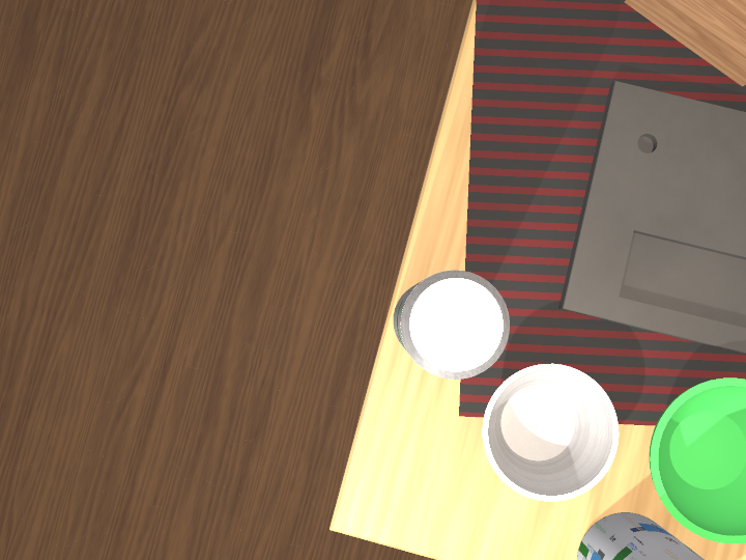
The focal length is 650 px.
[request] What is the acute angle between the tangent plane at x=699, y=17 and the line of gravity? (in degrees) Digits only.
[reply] 0
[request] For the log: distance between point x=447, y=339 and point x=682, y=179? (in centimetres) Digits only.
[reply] 23.6
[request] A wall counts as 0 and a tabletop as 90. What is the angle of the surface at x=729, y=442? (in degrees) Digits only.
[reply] 90
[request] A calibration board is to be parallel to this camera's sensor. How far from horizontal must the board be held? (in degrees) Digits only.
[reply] 3
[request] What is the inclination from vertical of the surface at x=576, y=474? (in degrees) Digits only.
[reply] 24
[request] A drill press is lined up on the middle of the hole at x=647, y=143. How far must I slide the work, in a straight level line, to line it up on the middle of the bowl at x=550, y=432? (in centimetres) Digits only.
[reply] 20.3
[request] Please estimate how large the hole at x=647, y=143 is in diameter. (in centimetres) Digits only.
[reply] 1.3
